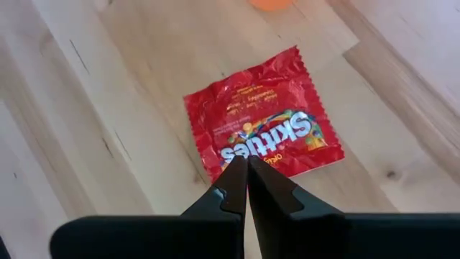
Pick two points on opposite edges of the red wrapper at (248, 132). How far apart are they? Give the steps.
Physical size ≈ 8.3 cm
Endpoints: (200, 154), (320, 101)
Size in the image = √((320 − 200)² + (154 − 101)²) = 131 px
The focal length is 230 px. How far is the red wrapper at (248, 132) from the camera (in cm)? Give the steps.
Distance from the camera = focal length × physical size / size in the image = 230 × 8.3 / 131 = 14.6 cm
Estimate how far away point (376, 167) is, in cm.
13.5
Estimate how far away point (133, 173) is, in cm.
17.3
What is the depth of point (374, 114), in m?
0.14
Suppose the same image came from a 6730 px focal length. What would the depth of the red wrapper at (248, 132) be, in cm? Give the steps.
Distance from the camera = focal length × physical size / size in the image = 6730 × 8.3 / 131 = 426.4 cm
